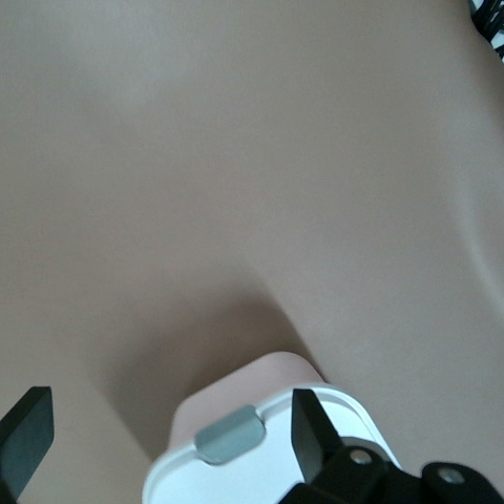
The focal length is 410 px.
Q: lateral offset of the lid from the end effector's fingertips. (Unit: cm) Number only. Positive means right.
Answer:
4.9
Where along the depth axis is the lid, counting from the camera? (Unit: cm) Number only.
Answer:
37.8
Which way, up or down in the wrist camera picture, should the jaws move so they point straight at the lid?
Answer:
down
